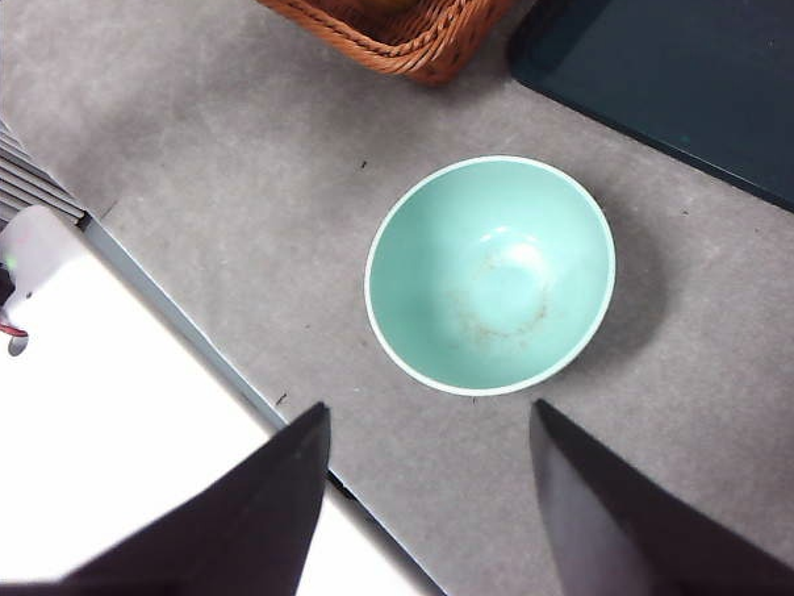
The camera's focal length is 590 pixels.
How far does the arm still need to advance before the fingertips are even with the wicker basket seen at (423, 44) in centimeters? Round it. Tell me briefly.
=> About 25 cm, forward only.
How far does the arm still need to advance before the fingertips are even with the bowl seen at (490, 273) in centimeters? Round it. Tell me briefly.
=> About 21 cm, forward only.
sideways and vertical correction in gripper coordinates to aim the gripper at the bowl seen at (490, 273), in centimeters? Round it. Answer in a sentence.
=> The gripper should go 4 cm right and 4 cm down.
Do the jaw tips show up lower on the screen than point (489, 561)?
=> No.
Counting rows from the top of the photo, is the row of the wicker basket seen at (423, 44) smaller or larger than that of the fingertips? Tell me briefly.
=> The row number is smaller for the wicker basket seen at (423, 44).
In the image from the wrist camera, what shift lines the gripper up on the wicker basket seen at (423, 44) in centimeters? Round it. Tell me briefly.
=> Roughly 0 cm left and 7 cm up.
